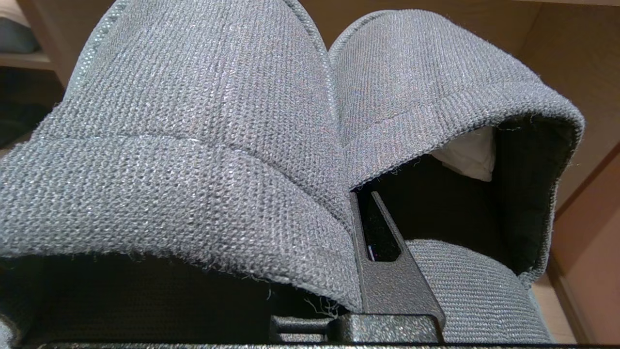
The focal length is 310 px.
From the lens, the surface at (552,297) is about 750 millimetres away.
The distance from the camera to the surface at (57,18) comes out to 643 millimetres.
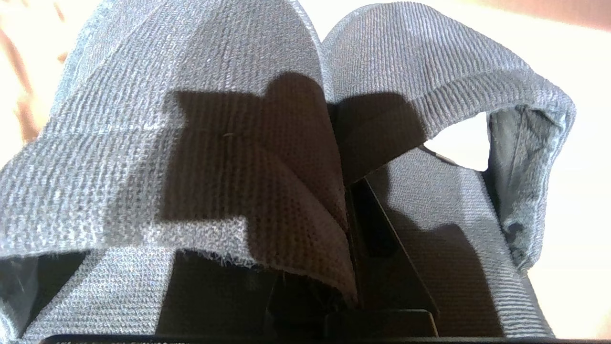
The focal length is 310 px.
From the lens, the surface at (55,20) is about 409 millimetres away.
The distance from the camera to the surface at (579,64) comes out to 379 millimetres.
